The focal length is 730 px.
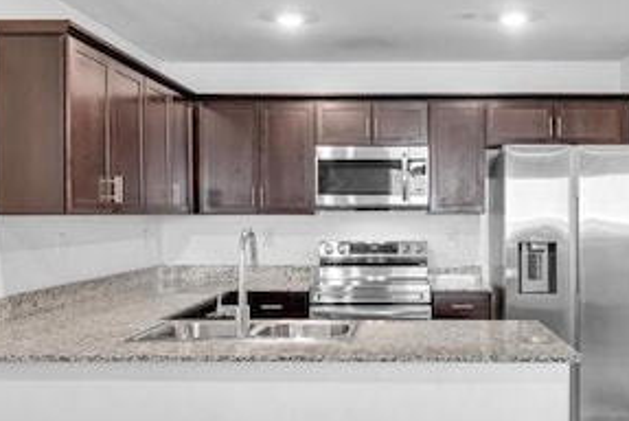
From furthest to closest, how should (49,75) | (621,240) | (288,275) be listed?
1. (288,275)
2. (621,240)
3. (49,75)

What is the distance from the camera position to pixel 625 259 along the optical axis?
4.32 metres

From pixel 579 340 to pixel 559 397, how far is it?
2.17m

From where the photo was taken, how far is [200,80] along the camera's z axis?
17.8ft

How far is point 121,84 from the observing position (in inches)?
142

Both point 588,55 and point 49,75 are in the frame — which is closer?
point 49,75

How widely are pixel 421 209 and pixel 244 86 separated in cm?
159

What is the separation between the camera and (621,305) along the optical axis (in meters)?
4.32

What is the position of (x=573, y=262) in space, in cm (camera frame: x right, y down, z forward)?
(160, 32, 435)

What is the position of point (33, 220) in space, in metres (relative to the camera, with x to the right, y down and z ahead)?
(-1.28, 0.05, 3.54)

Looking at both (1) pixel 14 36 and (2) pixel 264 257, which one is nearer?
(1) pixel 14 36

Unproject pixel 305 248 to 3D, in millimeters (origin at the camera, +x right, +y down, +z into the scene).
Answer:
(-47, 278, 5311)

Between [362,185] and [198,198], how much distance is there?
115 centimetres

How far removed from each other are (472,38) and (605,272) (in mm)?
1665

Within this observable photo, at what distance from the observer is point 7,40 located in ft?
10.1

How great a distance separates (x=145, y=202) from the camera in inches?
157

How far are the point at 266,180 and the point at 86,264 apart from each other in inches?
55.8

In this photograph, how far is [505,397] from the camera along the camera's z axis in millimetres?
2373

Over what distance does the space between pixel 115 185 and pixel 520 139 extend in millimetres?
2696

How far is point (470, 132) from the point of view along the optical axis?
4.89 m

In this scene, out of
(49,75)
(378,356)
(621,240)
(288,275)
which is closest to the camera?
(378,356)

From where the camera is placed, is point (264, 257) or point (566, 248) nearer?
point (566, 248)

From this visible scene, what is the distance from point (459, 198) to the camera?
4935mm
